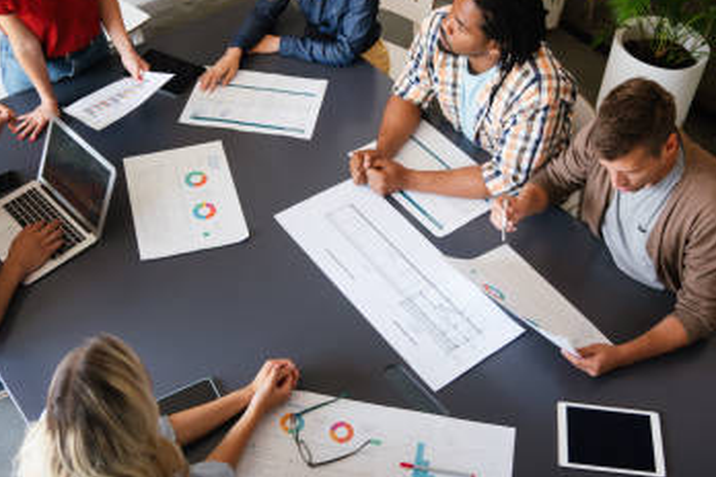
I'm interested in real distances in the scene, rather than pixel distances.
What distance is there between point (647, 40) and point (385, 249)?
183cm

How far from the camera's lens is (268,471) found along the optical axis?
168cm

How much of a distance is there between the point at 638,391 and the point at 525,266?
0.39 metres

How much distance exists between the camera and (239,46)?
8.53ft

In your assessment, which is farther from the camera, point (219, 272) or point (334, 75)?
point (334, 75)

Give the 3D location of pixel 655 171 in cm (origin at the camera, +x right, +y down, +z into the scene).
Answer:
(67, -15, 187)

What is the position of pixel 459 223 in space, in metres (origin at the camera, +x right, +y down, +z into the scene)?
(0.26, -0.04, 2.12)

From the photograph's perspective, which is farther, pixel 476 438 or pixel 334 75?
pixel 334 75

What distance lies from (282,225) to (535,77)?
76 centimetres

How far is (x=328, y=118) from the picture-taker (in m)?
2.41

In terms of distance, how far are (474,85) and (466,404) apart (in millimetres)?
923

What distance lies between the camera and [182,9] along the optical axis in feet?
14.5

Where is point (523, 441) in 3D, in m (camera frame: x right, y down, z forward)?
(0.34, 0.41, 1.72)

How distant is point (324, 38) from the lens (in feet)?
8.95

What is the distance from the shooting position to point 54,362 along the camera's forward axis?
185 centimetres

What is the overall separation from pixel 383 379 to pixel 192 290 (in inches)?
19.8

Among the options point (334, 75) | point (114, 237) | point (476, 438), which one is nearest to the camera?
point (476, 438)

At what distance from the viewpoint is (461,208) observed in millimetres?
2158

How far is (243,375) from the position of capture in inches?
71.6

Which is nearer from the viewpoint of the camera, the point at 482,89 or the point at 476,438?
the point at 476,438

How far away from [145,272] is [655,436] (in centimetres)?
120

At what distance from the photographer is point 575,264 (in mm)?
2020

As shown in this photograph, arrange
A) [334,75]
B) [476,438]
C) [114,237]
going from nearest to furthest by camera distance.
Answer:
[476,438], [114,237], [334,75]
